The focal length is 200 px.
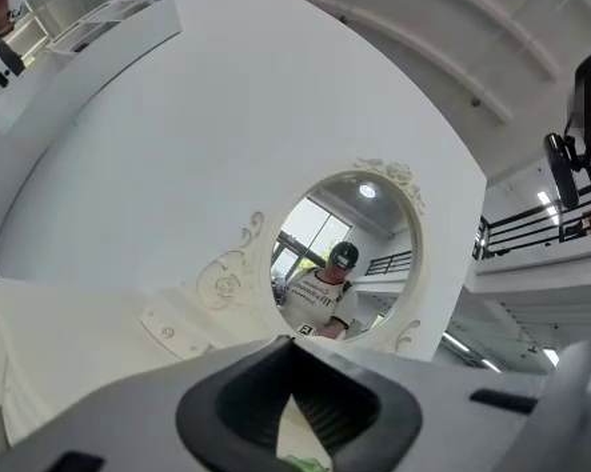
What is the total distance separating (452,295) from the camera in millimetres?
632

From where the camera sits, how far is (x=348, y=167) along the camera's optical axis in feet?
2.122

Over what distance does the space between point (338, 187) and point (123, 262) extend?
2.426 ft

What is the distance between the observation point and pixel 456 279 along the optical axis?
0.647 meters

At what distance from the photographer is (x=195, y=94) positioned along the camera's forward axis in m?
0.672

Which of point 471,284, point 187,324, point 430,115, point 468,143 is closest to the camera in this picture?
point 187,324

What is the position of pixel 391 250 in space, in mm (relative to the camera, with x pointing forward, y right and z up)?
(651, 329, -47)

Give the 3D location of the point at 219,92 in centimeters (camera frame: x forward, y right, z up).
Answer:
(68.0, -30.1, 57.8)

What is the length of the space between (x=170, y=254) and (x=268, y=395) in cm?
56.6

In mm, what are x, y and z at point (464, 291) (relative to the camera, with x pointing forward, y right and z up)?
(2440, 2536, -814)

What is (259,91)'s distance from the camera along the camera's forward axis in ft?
2.281

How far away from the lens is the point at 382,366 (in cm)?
7.0

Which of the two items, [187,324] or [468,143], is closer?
[187,324]

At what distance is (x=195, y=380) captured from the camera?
6.0cm

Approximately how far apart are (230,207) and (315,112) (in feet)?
1.569

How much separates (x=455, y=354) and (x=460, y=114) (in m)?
5.794

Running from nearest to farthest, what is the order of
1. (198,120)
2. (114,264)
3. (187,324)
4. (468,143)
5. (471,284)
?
1. (187,324)
2. (114,264)
3. (198,120)
4. (471,284)
5. (468,143)

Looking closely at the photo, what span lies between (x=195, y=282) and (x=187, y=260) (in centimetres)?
6.6

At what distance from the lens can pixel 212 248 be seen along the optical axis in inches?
21.37

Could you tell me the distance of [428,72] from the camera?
10.401 feet

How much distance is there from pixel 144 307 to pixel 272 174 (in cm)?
51.1

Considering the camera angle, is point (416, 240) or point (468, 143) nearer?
point (416, 240)

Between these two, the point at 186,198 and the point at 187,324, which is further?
the point at 186,198
